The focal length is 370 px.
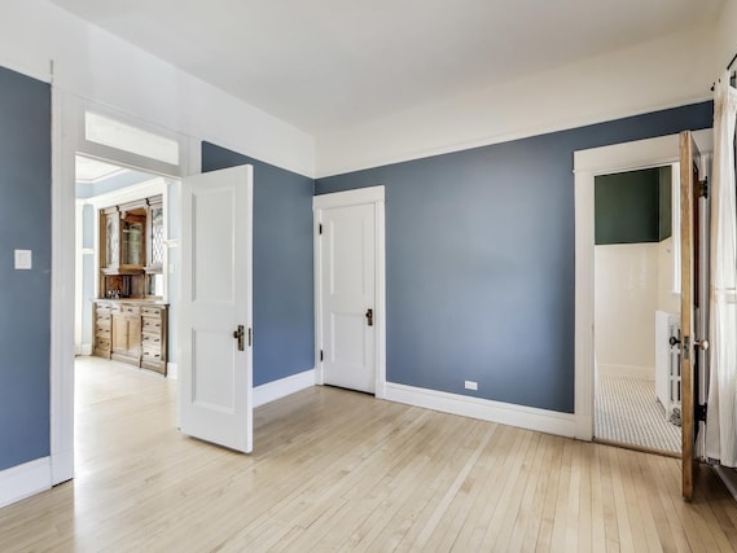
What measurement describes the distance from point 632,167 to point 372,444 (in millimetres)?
2935

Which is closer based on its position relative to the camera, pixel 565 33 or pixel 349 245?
pixel 565 33

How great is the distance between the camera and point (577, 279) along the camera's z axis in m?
2.97

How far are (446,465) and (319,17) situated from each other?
3.20 metres

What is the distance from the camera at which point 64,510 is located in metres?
2.10

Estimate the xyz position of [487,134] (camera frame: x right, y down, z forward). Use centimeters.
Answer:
(110, -131, 340)

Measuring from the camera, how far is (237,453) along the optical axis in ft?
9.11

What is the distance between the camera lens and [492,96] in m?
3.39

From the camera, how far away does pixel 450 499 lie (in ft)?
7.23

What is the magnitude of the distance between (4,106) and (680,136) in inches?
157

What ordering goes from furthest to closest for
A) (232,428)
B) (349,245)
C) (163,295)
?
(163,295), (349,245), (232,428)

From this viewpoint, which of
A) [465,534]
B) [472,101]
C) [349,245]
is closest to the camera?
[465,534]

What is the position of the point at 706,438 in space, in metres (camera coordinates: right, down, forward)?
(2.11, 1.01, 2.29)

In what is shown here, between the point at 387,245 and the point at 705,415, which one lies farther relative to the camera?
the point at 387,245

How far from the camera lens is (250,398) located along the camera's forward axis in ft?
8.96

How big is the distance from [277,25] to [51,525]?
330 centimetres

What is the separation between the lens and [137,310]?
5.26m

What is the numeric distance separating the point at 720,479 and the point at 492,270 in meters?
2.03

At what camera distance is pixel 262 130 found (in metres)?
3.91

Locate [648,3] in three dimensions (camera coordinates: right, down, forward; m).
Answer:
(1.78, -1.74, 2.34)

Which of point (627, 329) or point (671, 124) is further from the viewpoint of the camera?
point (627, 329)

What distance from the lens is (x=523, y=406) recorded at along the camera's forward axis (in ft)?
10.5

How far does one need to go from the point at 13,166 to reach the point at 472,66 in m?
3.29
